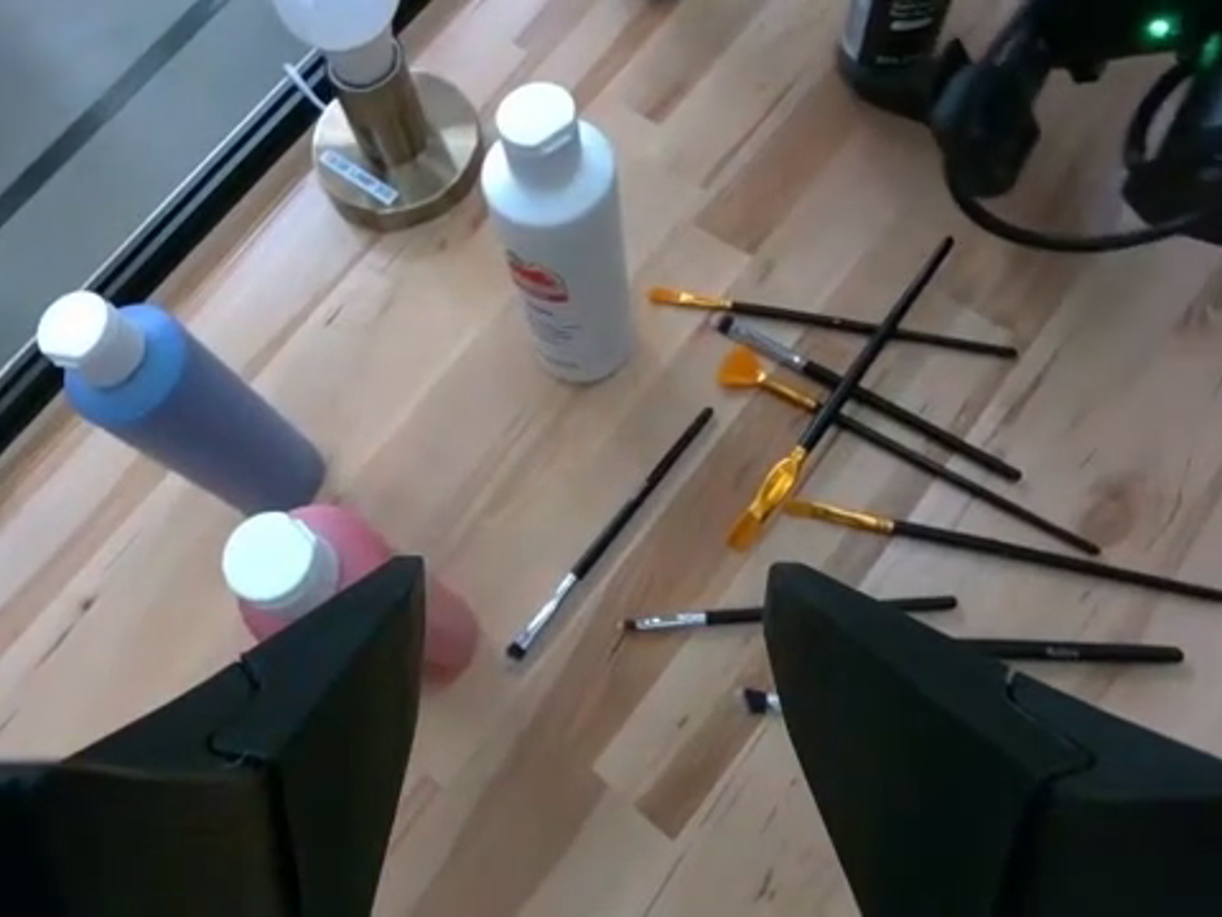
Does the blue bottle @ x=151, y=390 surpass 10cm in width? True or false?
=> false
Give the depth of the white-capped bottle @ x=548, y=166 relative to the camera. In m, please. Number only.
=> 0.280
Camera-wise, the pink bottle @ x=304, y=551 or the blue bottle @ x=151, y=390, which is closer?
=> pink bottle
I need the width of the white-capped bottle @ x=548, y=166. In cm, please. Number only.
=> 4.6
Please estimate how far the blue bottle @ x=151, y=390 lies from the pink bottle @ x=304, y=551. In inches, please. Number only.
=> 4.2
